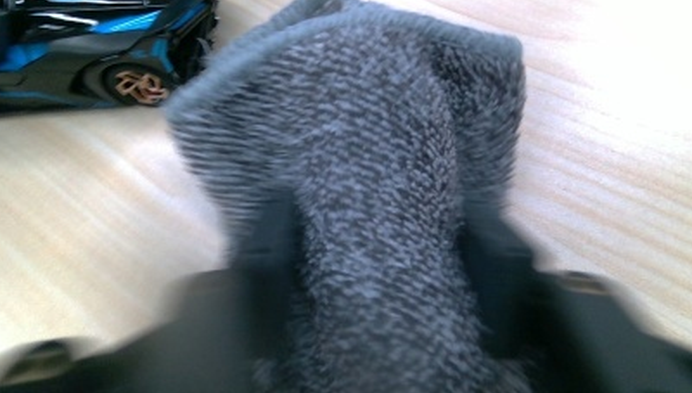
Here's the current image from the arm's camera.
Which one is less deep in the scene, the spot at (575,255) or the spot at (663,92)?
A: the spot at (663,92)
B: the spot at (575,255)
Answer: B
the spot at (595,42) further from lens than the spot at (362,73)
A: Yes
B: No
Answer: A
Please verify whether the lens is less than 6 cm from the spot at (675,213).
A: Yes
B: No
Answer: B
